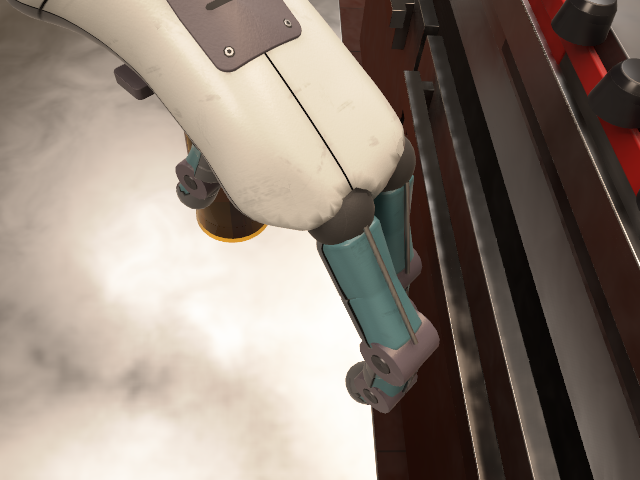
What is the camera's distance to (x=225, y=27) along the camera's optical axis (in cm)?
14.4

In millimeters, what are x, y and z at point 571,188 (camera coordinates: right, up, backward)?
(237, 48, -479)

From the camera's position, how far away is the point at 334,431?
370 mm

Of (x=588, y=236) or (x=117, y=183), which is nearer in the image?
(x=588, y=236)

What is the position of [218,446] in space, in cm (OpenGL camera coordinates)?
(-7.2, -14.6, -35.9)

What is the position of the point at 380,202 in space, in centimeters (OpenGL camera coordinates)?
(2.2, 1.4, -18.5)

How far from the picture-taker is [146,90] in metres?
0.169

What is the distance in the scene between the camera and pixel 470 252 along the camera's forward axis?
0.709 meters

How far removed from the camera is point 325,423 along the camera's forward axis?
14.68 inches

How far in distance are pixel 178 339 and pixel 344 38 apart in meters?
1.905

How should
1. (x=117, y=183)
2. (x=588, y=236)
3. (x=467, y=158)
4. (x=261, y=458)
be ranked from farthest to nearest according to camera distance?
1. (x=467, y=158)
2. (x=117, y=183)
3. (x=588, y=236)
4. (x=261, y=458)

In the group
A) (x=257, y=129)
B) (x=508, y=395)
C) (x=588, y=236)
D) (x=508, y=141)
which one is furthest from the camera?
(x=508, y=141)

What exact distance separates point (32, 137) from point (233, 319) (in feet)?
0.958

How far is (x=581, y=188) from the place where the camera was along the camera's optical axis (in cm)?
46.3

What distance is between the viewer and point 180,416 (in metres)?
0.369

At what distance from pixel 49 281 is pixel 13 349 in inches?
2.39

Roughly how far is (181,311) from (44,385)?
110 mm

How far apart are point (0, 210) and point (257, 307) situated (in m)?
0.253

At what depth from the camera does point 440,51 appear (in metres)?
0.925

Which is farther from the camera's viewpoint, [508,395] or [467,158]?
[467,158]

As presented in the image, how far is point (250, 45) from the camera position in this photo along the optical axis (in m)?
0.146

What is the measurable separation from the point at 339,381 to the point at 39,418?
8.54 inches
